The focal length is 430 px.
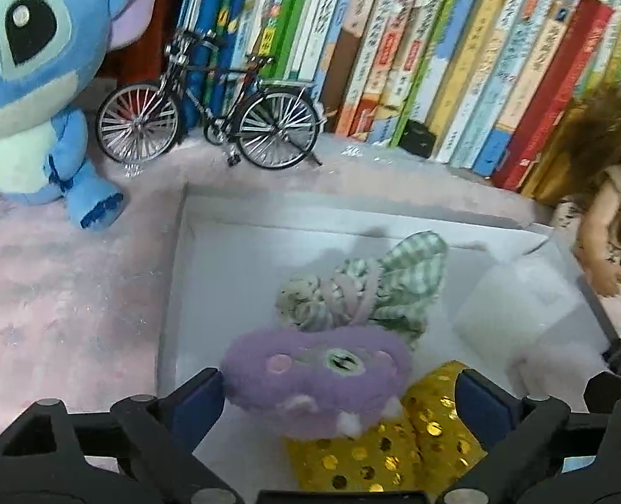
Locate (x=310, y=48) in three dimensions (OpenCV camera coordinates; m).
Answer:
(-0.003, -0.174, 0.341)

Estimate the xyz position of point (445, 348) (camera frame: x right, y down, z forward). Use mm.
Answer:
(81, 58, 248)

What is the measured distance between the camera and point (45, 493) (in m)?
0.053

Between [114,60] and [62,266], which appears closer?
[62,266]

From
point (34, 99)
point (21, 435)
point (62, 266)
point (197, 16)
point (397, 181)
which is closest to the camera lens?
point (21, 435)

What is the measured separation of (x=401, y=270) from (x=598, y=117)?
0.279 metres

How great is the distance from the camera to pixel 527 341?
23.0cm

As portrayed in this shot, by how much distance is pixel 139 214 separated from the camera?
274mm

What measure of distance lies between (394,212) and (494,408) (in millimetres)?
212

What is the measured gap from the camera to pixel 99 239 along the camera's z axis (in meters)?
0.251

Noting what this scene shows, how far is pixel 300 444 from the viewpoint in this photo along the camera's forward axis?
0.551 ft

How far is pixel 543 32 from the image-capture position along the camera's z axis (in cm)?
32.6

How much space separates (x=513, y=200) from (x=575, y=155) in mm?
83

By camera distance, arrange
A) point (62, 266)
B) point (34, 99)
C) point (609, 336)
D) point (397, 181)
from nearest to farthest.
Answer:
point (34, 99) < point (62, 266) < point (609, 336) < point (397, 181)

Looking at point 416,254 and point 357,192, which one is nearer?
point 416,254

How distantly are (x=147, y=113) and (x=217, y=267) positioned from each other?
0.454 feet

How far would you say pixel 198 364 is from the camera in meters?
0.208

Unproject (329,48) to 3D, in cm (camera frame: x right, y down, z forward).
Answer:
(1.4, -17.5, 34.2)

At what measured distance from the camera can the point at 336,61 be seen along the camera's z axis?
35.7cm

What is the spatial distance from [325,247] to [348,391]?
0.168 metres

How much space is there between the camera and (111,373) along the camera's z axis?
0.194m

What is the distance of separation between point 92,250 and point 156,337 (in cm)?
7.6
